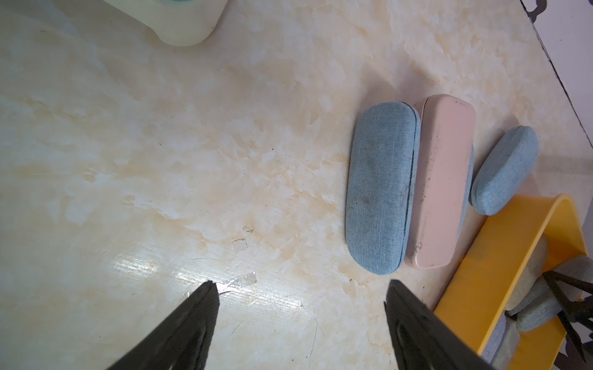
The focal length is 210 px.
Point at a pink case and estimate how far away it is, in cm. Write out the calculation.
Position in the image: (442, 179)
Endpoints: (435, 267), (446, 94)
Size in pixels = sqrt((446 - 435)^2 + (267 - 94)^2) = 173 px
Actual size: about 15.7 cm
Distance = focal length * actual size / size in pixels = 210 * 15.7 / 173 = 19.1 cm
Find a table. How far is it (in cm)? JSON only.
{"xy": [161, 160], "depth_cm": 15.9}
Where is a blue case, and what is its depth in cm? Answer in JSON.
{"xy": [381, 192], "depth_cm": 19.0}
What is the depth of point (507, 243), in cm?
29.3
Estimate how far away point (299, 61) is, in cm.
19.2
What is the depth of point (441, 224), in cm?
20.5
